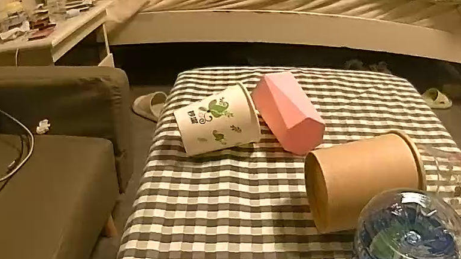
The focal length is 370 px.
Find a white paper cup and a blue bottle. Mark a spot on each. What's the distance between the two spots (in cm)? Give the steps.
White paper cup: at (224, 119), depth ≈ 37.3 cm
Blue bottle: at (411, 238), depth ≈ 18.0 cm
Gap in the image plane ≈ 14.0 cm
Depth gap = 37.3 − 18.0 = 19.3 cm
Total distance = √(gap in the image plane² + depth gap²) = √(14.0² + 19.3²) = 23.8 cm
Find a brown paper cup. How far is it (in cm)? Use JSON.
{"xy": [343, 176], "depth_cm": 28.0}
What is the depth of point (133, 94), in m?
1.542
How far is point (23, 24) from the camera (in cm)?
97.4
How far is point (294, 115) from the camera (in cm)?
38.3
